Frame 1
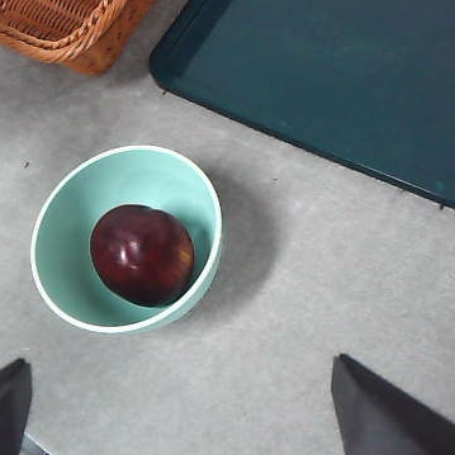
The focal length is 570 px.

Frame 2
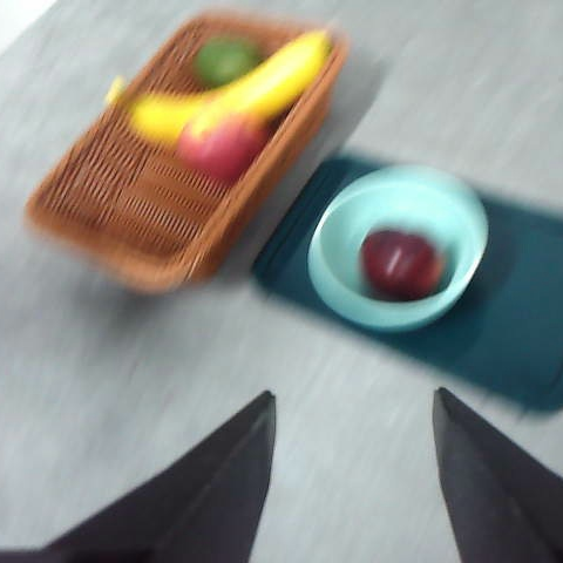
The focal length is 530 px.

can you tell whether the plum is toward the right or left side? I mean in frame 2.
Right.
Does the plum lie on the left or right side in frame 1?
Left.
